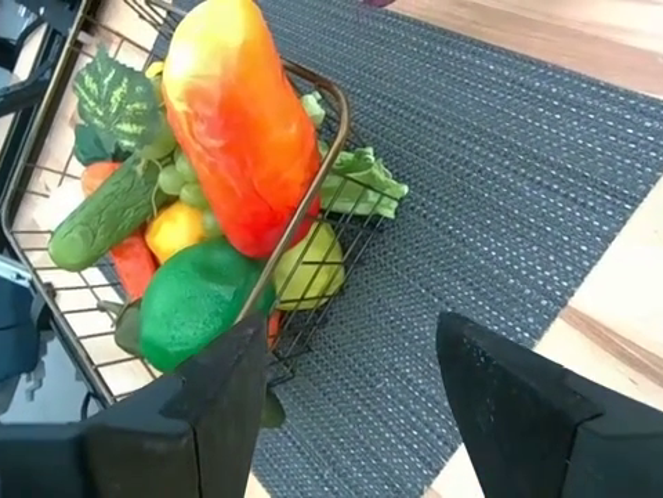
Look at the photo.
**So how much further back is the point at (622, 383) than the point at (252, 121), then? Use a full sentence.**
The point at (622, 383) is more remote from the camera than the point at (252, 121) by 5.2 cm.

**Checking: how far is the point at (466, 206) from my camera right now? Use a full sentence.**
The distance between the lens and the point at (466, 206) is 29.0 cm.

**depth from camera for the point at (533, 50)
Use a full sentence.**
From the lens, the point at (533, 50) is about 28.0 cm away.

**I'm trying to tell which is farther from the camera, the point at (468, 72) or the point at (84, 408). Use a full sentence.**
When the point at (468, 72) and the point at (84, 408) are compared by camera distance, the farther is the point at (84, 408).

**what depth is the point at (452, 472) at
Use a full sentence.**
Seen from the camera, the point at (452, 472) lies at a depth of 27.5 cm.

